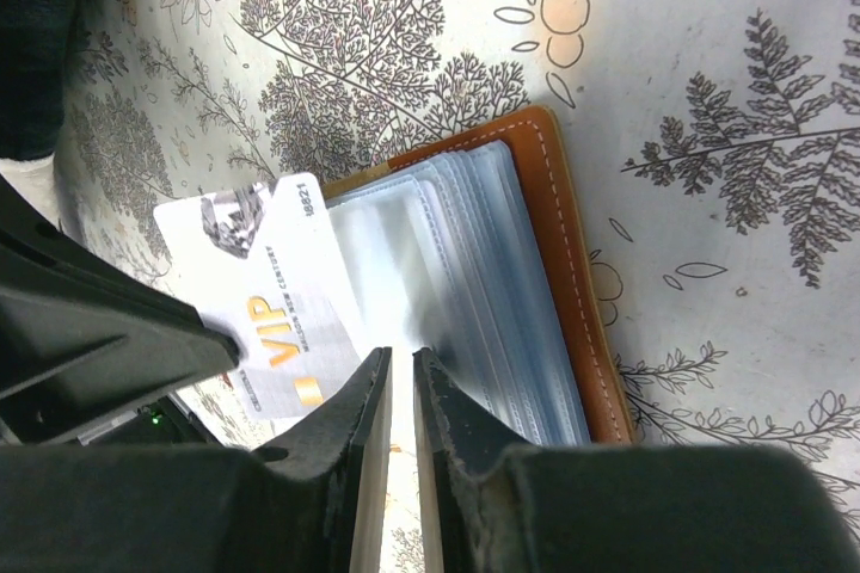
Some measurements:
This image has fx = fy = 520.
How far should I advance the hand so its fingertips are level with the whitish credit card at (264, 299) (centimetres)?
2.2 centimetres
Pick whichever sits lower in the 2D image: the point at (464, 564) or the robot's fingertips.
the point at (464, 564)
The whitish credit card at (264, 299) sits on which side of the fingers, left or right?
left
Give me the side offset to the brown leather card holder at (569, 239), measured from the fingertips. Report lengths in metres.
right: 0.037 metres
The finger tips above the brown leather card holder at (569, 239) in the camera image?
no
